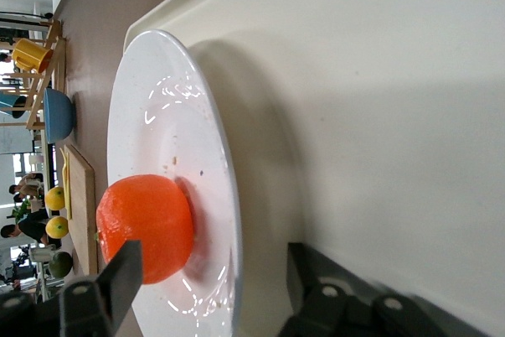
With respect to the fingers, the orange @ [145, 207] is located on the left.
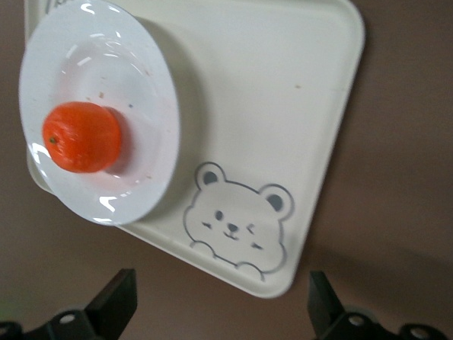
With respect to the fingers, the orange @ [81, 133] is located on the left.
